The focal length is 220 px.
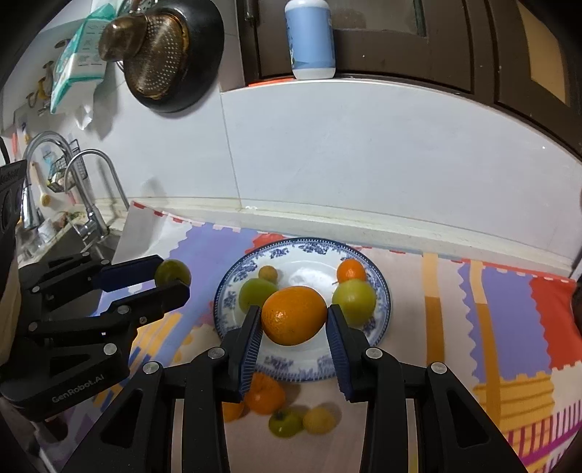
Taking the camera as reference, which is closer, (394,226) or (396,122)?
(396,122)

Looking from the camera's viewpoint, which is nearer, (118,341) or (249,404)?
(118,341)

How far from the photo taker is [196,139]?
32.2cm

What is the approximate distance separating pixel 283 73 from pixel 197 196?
282 mm

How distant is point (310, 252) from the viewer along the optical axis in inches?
13.25

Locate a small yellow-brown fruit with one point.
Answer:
(268,273)

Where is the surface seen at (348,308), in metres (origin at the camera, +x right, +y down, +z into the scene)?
(0.057, 0.061, 0.224)

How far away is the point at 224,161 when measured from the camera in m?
0.337

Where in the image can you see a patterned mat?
(502, 320)

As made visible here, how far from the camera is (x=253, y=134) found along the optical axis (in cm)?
29.2

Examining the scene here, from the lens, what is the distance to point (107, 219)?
0.547 meters

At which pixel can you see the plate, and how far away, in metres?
(309, 251), 0.338 metres

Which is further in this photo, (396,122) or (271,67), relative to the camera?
(271,67)

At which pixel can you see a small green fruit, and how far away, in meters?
(284,424), 0.148 meters

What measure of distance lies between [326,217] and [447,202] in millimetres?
187

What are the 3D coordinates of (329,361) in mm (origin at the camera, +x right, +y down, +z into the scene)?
(36, 113, 205)

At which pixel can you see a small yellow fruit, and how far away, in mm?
(318,420), 151 mm

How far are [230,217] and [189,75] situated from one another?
10.09 inches

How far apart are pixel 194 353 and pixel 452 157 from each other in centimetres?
40.3

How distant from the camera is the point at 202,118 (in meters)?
0.292

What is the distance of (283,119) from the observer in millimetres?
265

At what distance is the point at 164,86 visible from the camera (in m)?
0.225
